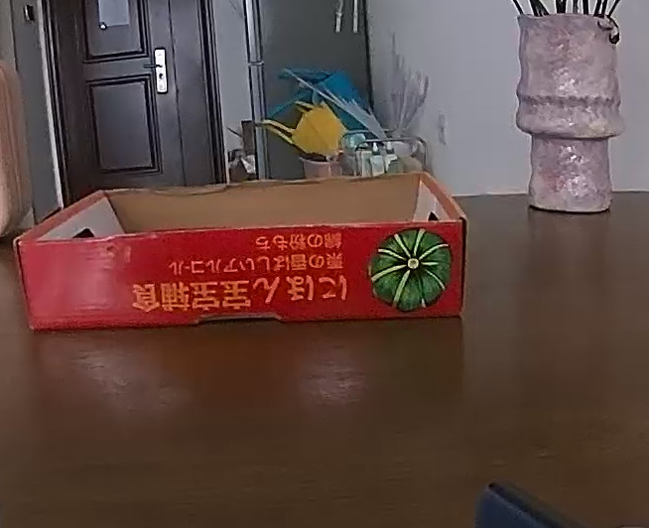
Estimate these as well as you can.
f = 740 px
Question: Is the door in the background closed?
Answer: Yes, the dark door in the background is closed.

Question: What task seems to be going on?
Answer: No clear task is visible yet, though the camera is facing an open box on a table.

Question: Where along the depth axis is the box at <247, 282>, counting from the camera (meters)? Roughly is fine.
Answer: 0.51 m

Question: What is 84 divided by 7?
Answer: It's 12.

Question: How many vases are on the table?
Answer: There is one vase on the table.

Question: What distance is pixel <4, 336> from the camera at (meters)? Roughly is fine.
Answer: 0.52 m

